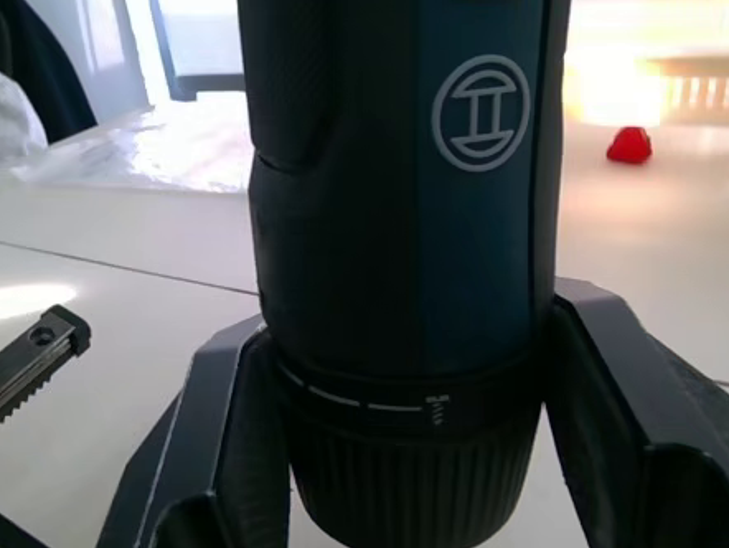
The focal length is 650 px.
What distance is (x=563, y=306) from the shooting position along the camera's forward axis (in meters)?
0.084

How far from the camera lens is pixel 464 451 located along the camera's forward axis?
0.082 metres

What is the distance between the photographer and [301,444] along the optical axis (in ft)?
0.292

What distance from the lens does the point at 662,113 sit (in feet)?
1.417

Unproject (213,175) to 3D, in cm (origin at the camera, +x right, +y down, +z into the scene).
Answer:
(-12.3, -8.0, 51.7)

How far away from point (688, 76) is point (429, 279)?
16.77 inches

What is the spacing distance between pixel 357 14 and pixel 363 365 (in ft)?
0.129

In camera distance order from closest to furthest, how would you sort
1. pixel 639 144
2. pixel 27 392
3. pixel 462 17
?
pixel 462 17 → pixel 27 392 → pixel 639 144

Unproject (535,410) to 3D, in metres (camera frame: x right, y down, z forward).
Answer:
(0.024, 0.019, 0.089)

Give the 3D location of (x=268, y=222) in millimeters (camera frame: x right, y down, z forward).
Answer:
(-12, -6, 77)

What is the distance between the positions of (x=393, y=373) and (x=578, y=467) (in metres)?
0.025

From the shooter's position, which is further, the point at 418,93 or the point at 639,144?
the point at 639,144

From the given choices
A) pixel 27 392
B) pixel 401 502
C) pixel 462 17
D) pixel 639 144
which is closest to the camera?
pixel 462 17

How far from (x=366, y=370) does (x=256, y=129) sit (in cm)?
3.2

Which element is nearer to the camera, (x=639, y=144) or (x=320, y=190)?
(x=320, y=190)

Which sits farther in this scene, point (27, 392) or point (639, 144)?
point (639, 144)

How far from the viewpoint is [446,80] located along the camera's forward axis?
0.065 meters

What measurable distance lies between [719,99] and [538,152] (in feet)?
1.402

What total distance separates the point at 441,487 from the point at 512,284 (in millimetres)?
30

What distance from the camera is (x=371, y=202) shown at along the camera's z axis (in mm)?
69

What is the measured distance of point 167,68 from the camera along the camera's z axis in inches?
43.53

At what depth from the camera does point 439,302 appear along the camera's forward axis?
0.238 feet

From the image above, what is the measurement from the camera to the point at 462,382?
7.7 centimetres
